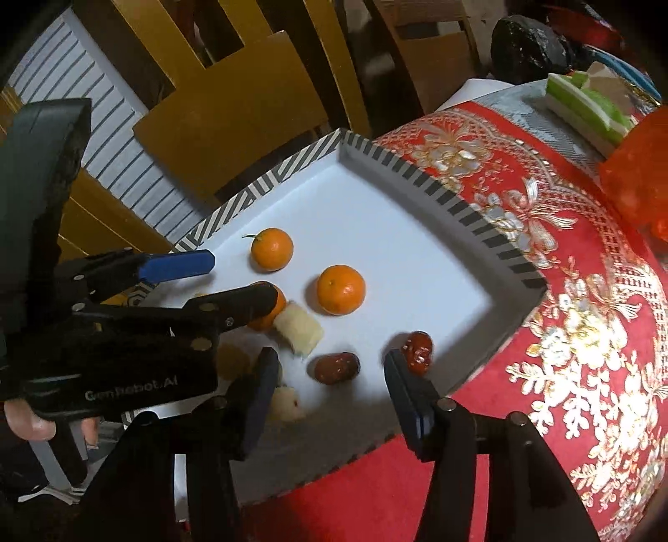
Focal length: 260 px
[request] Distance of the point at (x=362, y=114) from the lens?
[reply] Approx. 64.1cm.
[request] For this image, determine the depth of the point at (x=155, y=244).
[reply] Approx. 56.8cm.
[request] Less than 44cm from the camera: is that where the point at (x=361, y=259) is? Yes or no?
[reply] Yes.
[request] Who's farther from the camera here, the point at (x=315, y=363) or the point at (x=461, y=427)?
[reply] The point at (x=315, y=363).
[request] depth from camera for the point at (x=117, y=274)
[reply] Approx. 11.3cm.
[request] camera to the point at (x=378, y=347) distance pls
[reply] Approx. 15.8cm.
